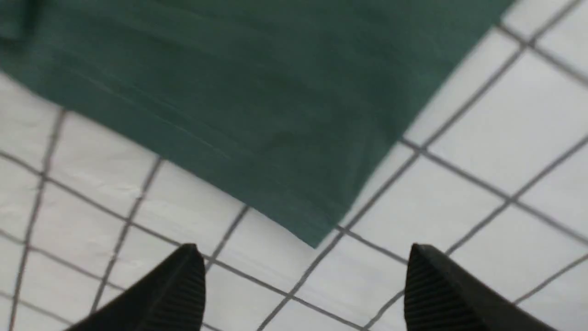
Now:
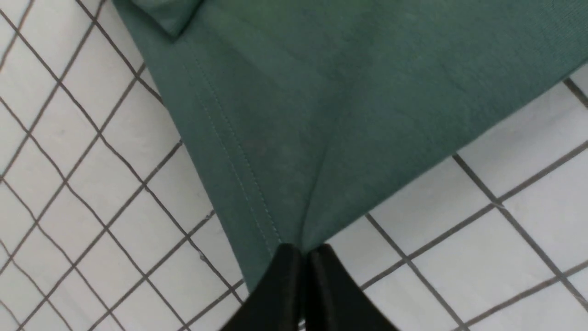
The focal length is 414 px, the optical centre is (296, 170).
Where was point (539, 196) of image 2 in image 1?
[472, 142]
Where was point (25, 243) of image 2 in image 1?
out of view
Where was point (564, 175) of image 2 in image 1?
[494, 113]
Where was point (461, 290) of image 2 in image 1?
hidden
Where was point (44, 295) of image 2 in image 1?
out of view
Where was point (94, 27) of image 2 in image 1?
out of view
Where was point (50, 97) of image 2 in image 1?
out of view
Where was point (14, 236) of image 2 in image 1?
out of view
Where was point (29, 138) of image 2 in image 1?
out of view
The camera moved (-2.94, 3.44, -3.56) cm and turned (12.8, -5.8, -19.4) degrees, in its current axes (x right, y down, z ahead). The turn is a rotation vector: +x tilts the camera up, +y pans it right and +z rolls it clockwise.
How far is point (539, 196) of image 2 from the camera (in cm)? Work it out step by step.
Match in image 1: (472, 142)
Lens distortion: small
Without the rotation = (472, 142) rotated by (-12.8, 5.8, 19.4) degrees = (512, 307)
Shift in y = 307 - 196 = 111 px
Pixels from centre = 307 - 170 = 137 px
Depth = (focal length * move down - pixels from centre * move ahead) / shift = (414 * 3.44 - 137 * (-3.56)) / 111 = (1424.16 - (-487.72)) / 111 = 1911.88 / 111 = 17.2 cm
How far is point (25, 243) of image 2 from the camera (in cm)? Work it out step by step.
Match in image 1: out of view, so can't triangulate
Depth ≈ 30.3 cm
